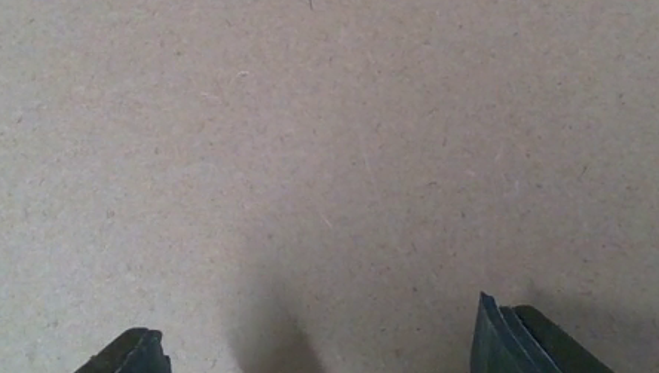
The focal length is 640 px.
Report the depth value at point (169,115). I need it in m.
Roughly 0.126 meters from the viewpoint.
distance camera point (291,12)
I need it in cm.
Its depth is about 12.0 centimeters.
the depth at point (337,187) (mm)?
Somewhere near 115 millimeters.
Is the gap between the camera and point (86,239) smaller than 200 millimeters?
Yes.
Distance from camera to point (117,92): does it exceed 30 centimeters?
No.
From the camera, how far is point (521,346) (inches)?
3.3 inches or so.
